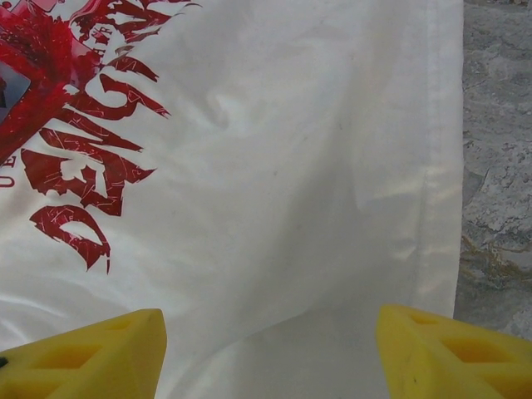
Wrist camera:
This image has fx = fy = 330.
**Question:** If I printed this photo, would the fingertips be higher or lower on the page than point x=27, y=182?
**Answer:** Lower.

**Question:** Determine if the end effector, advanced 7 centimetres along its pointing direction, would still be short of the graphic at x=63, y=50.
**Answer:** Yes.

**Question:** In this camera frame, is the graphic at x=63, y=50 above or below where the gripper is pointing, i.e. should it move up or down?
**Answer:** Up.

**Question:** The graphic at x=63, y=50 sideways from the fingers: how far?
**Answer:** 13.4 centimetres left.

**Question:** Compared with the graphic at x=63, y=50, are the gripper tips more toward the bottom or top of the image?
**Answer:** Bottom.

